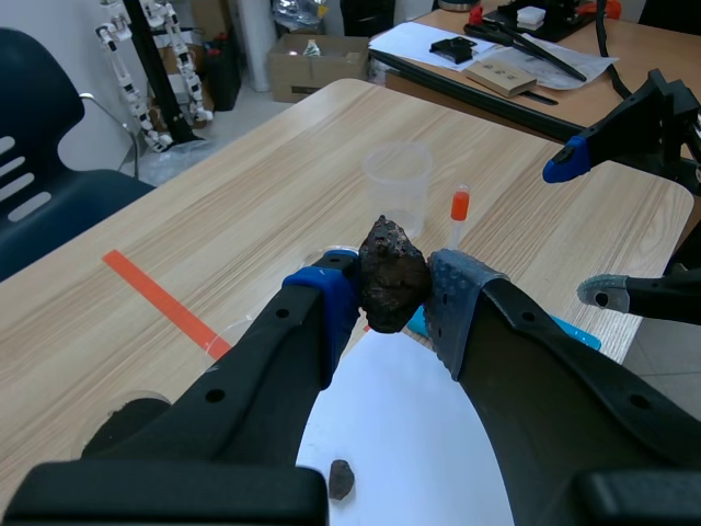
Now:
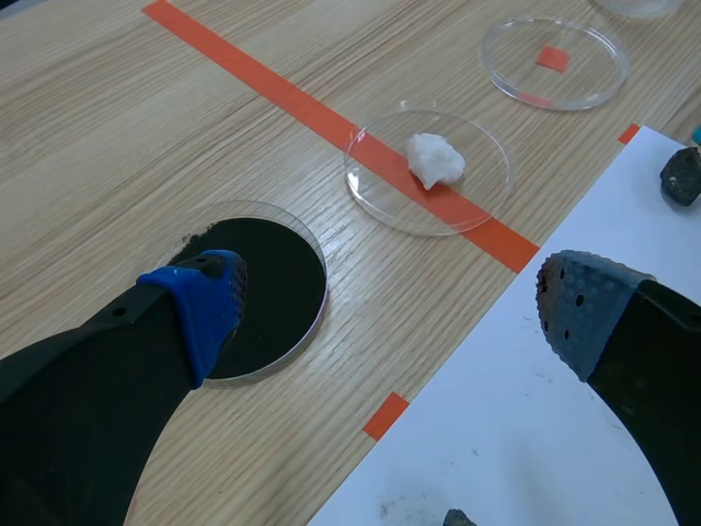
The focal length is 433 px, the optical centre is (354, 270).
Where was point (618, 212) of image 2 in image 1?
[351, 377]
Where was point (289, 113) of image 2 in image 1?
[178, 326]
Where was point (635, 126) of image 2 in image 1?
hidden
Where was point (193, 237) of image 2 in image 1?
[114, 412]
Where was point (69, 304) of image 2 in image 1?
[42, 458]
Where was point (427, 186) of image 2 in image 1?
hidden
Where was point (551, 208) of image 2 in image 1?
hidden
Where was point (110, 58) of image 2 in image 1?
[79, 295]
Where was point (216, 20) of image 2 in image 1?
[145, 262]
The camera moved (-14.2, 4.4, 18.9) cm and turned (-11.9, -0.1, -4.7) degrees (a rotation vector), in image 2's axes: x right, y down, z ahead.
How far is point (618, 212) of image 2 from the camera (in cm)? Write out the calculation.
Same point in image 1: (351, 377)
Lens distortion: small
Without the rotation = (351, 377) rotated by (11.9, 0.1, 4.7) degrees = (347, 285)
Disparity in x = 347 − 618 = -271 px
Pixels from centre = 347 − 354 = -7 px
Depth = (focal length × move right − pixels from centre × move ahead) / disparity = (433 × (-14.2) − (-7) × 18.9) / (-271) = (-6148.6 − (-132.3)) / (-271) = -6016.3 / (-271) = 22.2 cm
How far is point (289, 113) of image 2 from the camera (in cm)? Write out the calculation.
Same point in image 1: (178, 326)
Lens distortion: small
Without the rotation = (178, 326) rotated by (11.9, 0.1, 4.7) degrees = (179, 221)
Disparity in x = 179 − 289 = -110 px
Pixels from centre = 179 − 354 = -175 px
Depth = (focal length × move right − pixels from centre × move ahead) / disparity = (433 × (-14.2) − (-175) × 18.9) / (-110) = (-6148.6 − (-3307.5)) / (-110) = -2841.1 / (-110) = 25.8 cm
